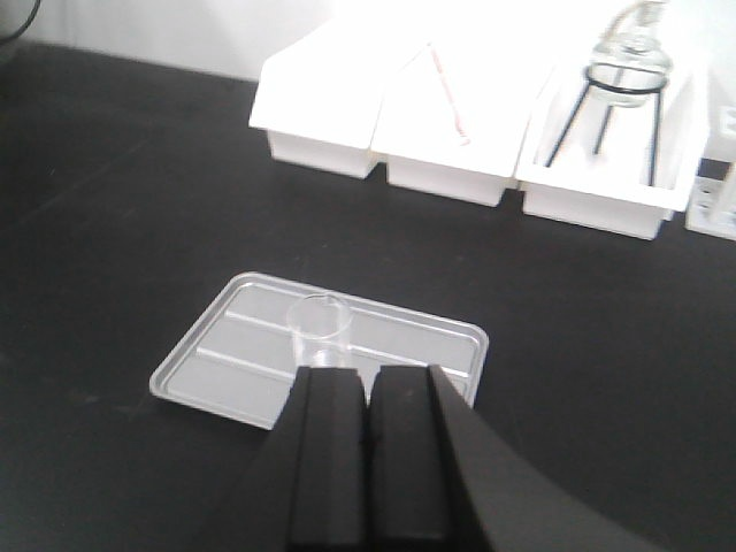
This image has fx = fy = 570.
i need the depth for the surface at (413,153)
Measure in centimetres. ~61.0 cm
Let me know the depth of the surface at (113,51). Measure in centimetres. ~101.2 cm
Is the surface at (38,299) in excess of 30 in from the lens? Nope
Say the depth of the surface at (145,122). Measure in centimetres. ~80.3 cm
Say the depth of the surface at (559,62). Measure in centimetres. ~67.0 cm
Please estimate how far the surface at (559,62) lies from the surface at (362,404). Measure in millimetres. ~661 mm
